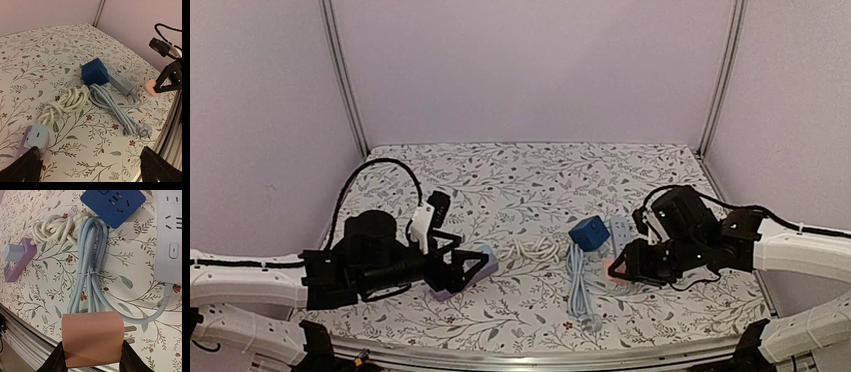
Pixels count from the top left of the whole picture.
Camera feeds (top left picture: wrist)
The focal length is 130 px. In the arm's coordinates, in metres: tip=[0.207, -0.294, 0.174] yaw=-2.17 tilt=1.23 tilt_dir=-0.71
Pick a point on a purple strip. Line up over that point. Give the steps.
Purple strip: pixel (23, 142)
Going straight down, the gripper lands at: (64, 175)
Error right in the picture: about -0.088 m
Error up in the picture: about 0.045 m
Picture right, in the arm's axes = (cos(yaw), sin(yaw)) = (cos(-2.17), sin(-2.17)) = (-0.564, -0.826)
Picture up, in the arm's axes = (-sin(yaw), cos(yaw)) = (0.826, -0.564)
Move = error right * picture right + error up * picture up = -0.088 * (-0.564, -0.826) + 0.045 * (0.826, -0.564) = (0.087, 0.047) m
New position = tip + move = (0.207, -0.294) + (0.087, 0.047) = (0.294, -0.247) m
Length of the move = sqrt(0.087^2 + 0.047^2) = 0.099 m
Lined up before moving (within 0.02 m)? 0.099 >= 0.02, so no
